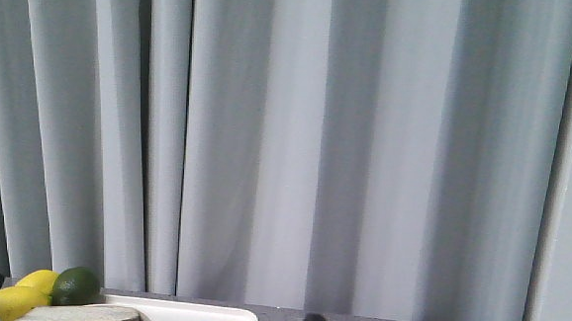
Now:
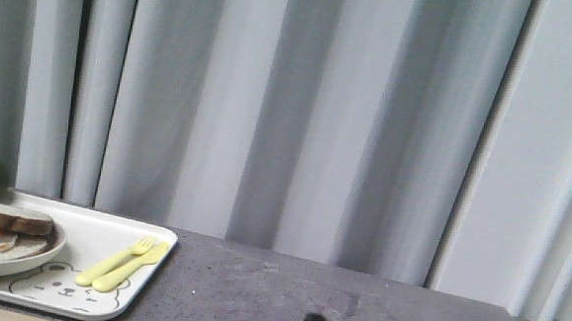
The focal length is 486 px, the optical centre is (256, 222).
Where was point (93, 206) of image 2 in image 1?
[175, 295]
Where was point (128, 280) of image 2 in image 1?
out of view
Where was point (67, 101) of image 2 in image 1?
[139, 202]
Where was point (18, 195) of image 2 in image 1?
[108, 296]
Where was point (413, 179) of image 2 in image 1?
[488, 223]
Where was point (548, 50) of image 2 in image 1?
out of view
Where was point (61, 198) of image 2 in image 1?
[145, 290]
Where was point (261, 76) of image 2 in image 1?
[314, 150]
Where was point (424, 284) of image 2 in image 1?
out of view
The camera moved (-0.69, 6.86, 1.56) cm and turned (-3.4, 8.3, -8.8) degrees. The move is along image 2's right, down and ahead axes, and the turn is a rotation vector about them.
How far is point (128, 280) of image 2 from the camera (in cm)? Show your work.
In image 1: out of view, so can't triangulate
Estimated depth ≈ 57.7 cm
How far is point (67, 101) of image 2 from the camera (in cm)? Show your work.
In image 1: (139, 202)
Lens distortion: small
Without the rotation = (139, 202) rotated by (3.4, -8.3, 8.8) degrees = (68, 147)
Parallax in y = 147 - 101 = 46 px
Pixels from centre = 147 - 222 = -75 px
Depth = (focal length × move down - pixels from centre × move ahead) / parallax = (486 × 6.86 - (-75) × 1.56) / 46 = (3333.96 - (-117)) / 46 = 3450.96 / 46 = 75.0 cm
